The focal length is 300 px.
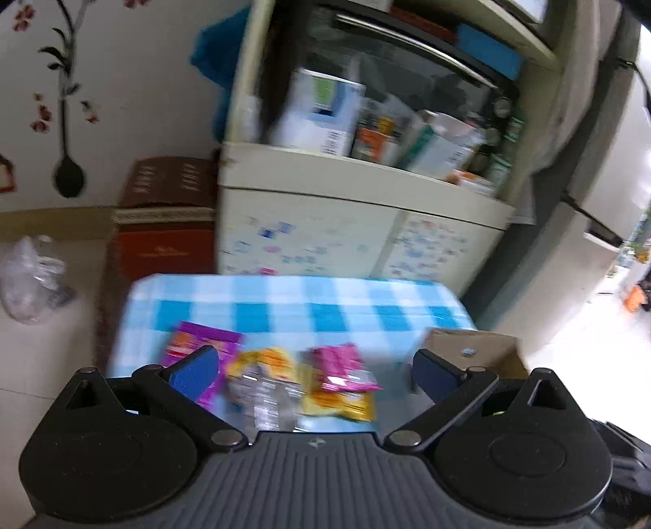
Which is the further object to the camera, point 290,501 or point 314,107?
point 314,107

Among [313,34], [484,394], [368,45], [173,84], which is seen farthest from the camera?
[173,84]

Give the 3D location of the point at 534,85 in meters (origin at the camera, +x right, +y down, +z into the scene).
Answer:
(0.428, -0.381, 0.386)

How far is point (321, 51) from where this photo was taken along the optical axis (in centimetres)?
33.8

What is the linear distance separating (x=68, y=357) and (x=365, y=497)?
29.95 inches

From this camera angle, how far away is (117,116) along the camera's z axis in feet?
1.961

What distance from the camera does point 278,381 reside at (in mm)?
313

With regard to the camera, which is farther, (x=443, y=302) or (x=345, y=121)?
(x=443, y=302)

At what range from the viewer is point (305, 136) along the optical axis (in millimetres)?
359

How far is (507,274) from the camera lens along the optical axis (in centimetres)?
59.9

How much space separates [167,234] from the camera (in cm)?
56.3

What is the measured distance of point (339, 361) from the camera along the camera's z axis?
0.355 meters

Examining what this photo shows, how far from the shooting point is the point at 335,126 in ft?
1.190

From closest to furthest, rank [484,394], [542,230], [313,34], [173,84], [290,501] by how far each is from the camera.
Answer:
[290,501]
[484,394]
[313,34]
[542,230]
[173,84]

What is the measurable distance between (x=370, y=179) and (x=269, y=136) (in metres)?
0.149

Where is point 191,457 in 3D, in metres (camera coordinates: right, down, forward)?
(-0.027, 0.038, 0.052)

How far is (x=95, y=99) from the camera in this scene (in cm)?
54.0

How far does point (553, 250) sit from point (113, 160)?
1.115 meters

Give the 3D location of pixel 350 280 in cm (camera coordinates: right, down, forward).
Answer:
(5.8, 0.2, 51.4)

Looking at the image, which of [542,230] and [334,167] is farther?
[542,230]

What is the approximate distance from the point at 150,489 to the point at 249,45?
0.368 meters

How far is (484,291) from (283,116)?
0.606m

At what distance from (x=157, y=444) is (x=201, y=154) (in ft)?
2.761
